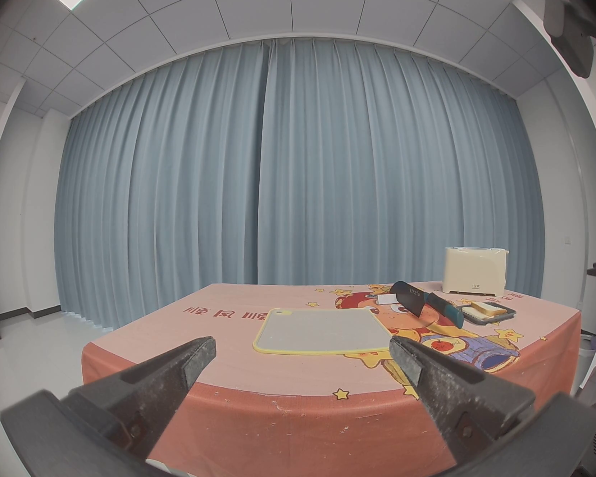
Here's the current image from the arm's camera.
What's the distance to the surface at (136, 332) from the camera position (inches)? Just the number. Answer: 11.1
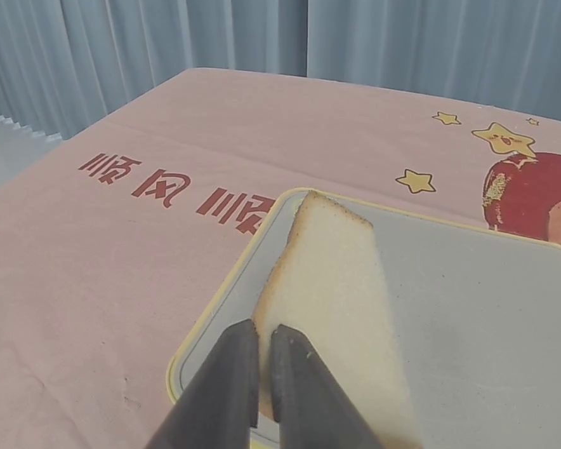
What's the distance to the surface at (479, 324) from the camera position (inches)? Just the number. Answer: 7.6
